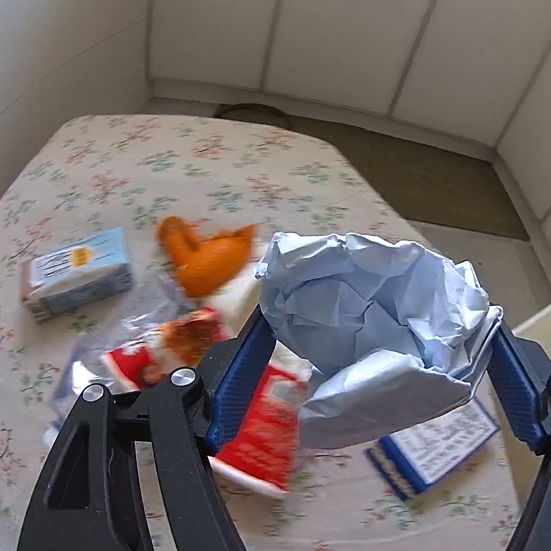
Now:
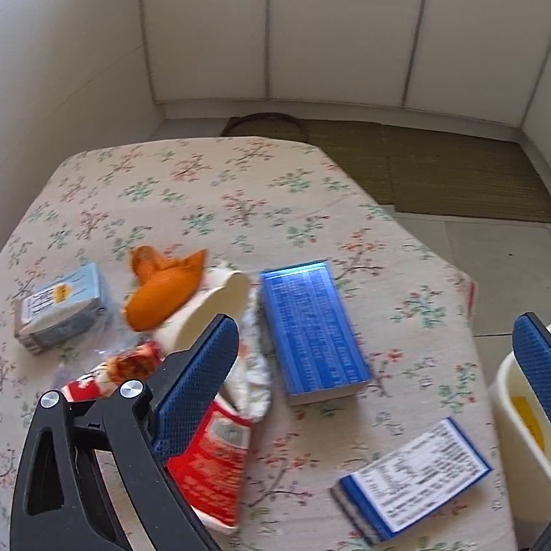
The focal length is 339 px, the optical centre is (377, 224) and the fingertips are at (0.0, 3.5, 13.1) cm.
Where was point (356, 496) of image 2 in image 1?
[394, 453]
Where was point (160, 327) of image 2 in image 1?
[213, 294]
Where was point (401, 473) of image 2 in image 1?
[430, 430]
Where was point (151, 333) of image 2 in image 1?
[202, 300]
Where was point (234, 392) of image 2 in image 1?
[284, 358]
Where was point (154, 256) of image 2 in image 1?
[184, 228]
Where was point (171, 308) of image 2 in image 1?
[225, 277]
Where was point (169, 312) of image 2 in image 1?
[223, 280]
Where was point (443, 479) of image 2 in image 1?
[463, 436]
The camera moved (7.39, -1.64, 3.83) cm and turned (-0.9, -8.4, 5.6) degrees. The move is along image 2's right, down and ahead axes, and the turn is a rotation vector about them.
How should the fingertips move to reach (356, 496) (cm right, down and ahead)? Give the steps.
Same point in image 1: (394, 453)
Lens distortion: too large to triangulate
Depth by eye ~ 16.8 cm
Right of the camera ~ -1.4 cm
Down from the camera ~ 17.8 cm
Offset = (right, down, depth) - fingertips = (-1.4, 17.8, 16.8) - (0.0, 3.5, 13.1) = (-1.4, 14.3, 3.7) cm
Between the fingers? no
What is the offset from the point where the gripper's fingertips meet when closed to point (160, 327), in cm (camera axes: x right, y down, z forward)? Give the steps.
Same point in image 1: (213, 294)
Lens distortion: too large to triangulate
Depth by eye ~ 18.7 cm
Right of the camera ~ -14.7 cm
Down from the camera ~ 7.0 cm
Offset = (right, down, depth) - fingertips = (-14.7, 7.0, 18.7) - (0.0, 3.5, 13.1) = (-14.7, 3.5, 5.6) cm
Between the fingers? no
